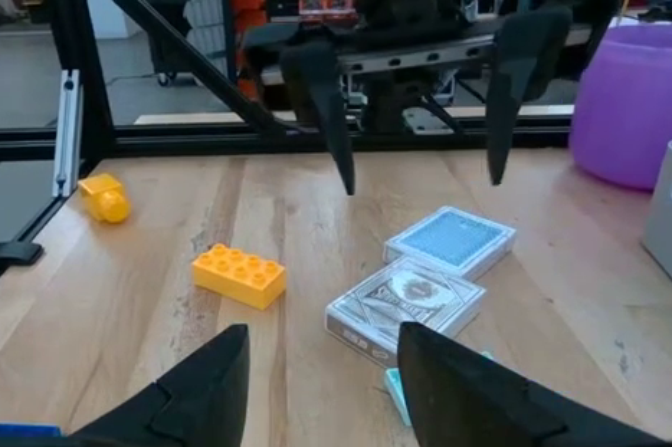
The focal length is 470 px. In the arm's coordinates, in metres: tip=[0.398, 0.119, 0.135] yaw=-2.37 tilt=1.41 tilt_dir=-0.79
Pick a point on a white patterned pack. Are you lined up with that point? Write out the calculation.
White patterned pack: at (405, 305)
Going straight down, the gripper lands: below the image
Gap right in the image ≈ 0.064 m
Gap up in the image ≈ 0.160 m
Image right, in the arm's axes = (cos(yaw), sin(yaw)) = (cos(-2.37), sin(-2.37)) = (-0.717, -0.697)
Image up, in the arm's axes = (-sin(yaw), cos(yaw)) = (0.697, -0.717)
Move = gap right × image right + gap up × image up = 0.064 × (-0.717, -0.697) + 0.160 × (0.697, -0.717) = (0.066, -0.159) m
Goal = tip + move = (0.398, 0.119) + (0.066, -0.159) = (0.464, -0.040) m
Distance to move = √(0.066² + (-0.159)²) = 0.172 m
Lined up (within 0.02 m)? 0.172 ≥ 0.02, so no
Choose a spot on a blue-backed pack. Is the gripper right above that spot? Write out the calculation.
Blue-backed pack: at (452, 239)
Going straight down, the gripper lands: below the image
Gap right in the image ≈ 0.119 m
Gap up in the image ≈ 0.240 m
Image right, in the arm's axes = (cos(yaw), sin(yaw)) = (cos(-2.37), sin(-2.37)) = (-0.717, -0.697)
Image up, in the arm's axes = (-sin(yaw), cos(yaw)) = (0.697, -0.717)
Move = gap right × image right + gap up × image up = 0.119 × (-0.717, -0.697) + 0.240 × (0.697, -0.717) = (0.082, -0.255) m
Goal = tip + move = (0.398, 0.119) + (0.082, -0.255) = (0.480, -0.136) m
Distance to move = √(0.082² + (-0.255)²) = 0.268 m
Lined up (within 0.02 m)? 0.268 ≥ 0.02, so no
